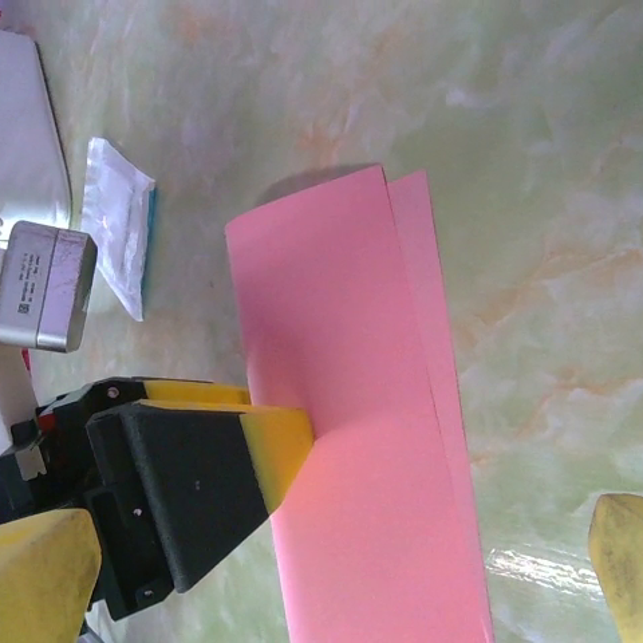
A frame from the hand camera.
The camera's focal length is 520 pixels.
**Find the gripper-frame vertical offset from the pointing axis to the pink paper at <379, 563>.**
Down by 3.9 inches.

